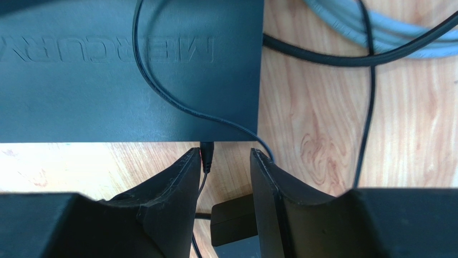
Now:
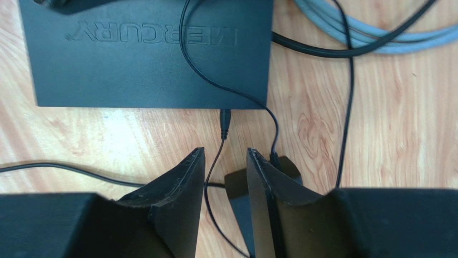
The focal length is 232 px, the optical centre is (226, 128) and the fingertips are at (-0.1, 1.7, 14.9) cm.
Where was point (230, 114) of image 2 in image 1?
[212, 144]
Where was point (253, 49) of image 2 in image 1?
[237, 65]
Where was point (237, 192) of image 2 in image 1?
[221, 238]
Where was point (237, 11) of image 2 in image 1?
[214, 13]
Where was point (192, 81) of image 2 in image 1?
[160, 109]
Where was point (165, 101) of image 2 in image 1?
[129, 133]
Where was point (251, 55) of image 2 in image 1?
[235, 73]
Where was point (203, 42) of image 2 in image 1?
[169, 59]
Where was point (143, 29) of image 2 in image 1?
[88, 45]
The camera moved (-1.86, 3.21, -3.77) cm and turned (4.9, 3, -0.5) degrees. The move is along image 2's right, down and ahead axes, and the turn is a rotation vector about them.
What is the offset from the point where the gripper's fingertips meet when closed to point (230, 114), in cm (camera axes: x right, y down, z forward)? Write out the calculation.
Match in image 1: (212, 144)
Lens distortion: small
Without the rotation = (212, 144) rotated by (-4.9, -3, 0.5) degrees = (199, 164)
Parallax in y = 164 - 114 = 50 px
Pixels from centre = 164 - 128 = 36 px
Depth = (focal length * move down - pixels from centre * move ahead) / parallax = (232 * 3.21 - 36 * (-3.77)) / 50 = (744.72 - (-135.72)) / 50 = 880.44 / 50 = 17.6 cm
Right of the camera = (x - centre x) * depth / focal length = (230 - 226) * 17.6 / 232 = 0.3 cm
Down from the camera = (y - centre y) * depth / focal length = (114 - 128) * 17.6 / 232 = -1.1 cm
Offset = (right, down, depth) - fingertips = (0.3, -1.1, 17.6) - (-0.1, 1.7, 14.9) = (0.4, -2.8, 2.7) cm
Between the fingers? no
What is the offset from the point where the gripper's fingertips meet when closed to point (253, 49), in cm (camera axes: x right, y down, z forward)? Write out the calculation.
Match in image 1: (237, 65)
Lens distortion: small
Without the rotation = (237, 65) rotated by (-4.9, -3, 0.5) degrees = (225, 86)
Parallax in y = 86 - 49 = 37 px
Pixels from centre = 86 - 128 = -42 px
Depth = (focal length * move down - pixels from centre * move ahead) / parallax = (232 * 3.21 - (-42) * (-3.77)) / 37 = (744.72 - 158.34) / 37 = 586.38 / 37 = 15.8 cm
Right of the camera = (x - centre x) * depth / focal length = (253 - 226) * 15.8 / 232 = 1.8 cm
Down from the camera = (y - centre y) * depth / focal length = (49 - 128) * 15.8 / 232 = -5.4 cm
Offset = (right, down, depth) - fingertips = (1.8, -5.4, 15.8) - (-0.1, 1.7, 14.9) = (1.9, -7.1, 0.9) cm
Between the fingers? no
